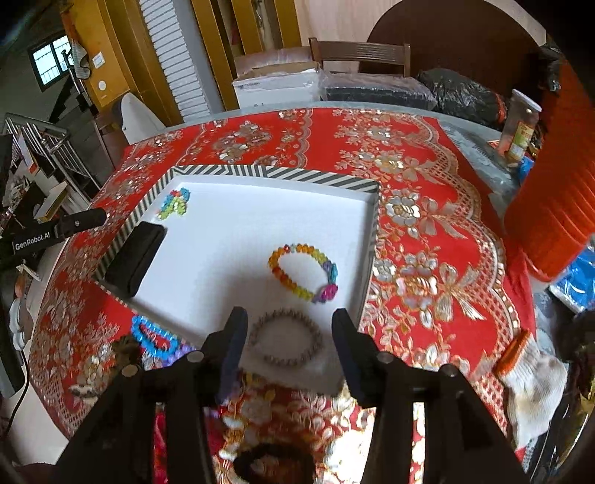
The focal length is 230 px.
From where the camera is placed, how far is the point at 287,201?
0.290m

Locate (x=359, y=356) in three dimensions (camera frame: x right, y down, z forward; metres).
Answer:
(0.028, 0.040, 0.081)

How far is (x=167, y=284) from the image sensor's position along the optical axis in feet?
0.816

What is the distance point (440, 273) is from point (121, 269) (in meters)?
0.384

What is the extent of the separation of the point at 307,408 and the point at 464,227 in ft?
0.915

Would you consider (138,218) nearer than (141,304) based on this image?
No

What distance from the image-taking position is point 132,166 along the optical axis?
1.583ft

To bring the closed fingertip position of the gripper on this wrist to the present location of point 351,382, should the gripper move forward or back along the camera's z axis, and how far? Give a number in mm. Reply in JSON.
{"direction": "back", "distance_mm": 52}

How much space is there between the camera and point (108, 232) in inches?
13.37

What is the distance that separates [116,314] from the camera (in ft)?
0.784

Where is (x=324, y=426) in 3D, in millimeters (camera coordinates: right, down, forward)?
(32, 144, 150)

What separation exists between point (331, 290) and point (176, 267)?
0.617 feet

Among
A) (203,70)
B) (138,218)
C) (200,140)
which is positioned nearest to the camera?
(138,218)

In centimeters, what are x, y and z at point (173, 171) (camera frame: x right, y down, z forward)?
(-19.6, -14.5, 34.1)

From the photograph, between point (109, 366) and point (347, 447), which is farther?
point (109, 366)

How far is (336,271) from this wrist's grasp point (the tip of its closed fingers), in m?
0.090

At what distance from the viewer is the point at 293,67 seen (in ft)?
2.055

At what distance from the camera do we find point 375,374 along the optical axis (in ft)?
0.233

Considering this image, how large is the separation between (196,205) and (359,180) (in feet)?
0.760

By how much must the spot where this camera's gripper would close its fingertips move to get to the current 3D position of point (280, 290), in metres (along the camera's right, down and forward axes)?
(-0.008, -0.001, 0.095)

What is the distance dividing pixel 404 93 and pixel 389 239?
519mm

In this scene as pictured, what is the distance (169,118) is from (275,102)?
0.796 meters

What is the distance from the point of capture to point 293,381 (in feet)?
0.569

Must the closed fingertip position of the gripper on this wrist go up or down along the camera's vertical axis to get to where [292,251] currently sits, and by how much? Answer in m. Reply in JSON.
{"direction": "up", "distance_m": 0.040}

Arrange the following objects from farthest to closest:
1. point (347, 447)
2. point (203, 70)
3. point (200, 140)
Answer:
point (203, 70)
point (200, 140)
point (347, 447)

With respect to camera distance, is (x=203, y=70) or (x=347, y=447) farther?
(x=203, y=70)

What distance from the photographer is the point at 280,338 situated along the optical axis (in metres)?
0.197
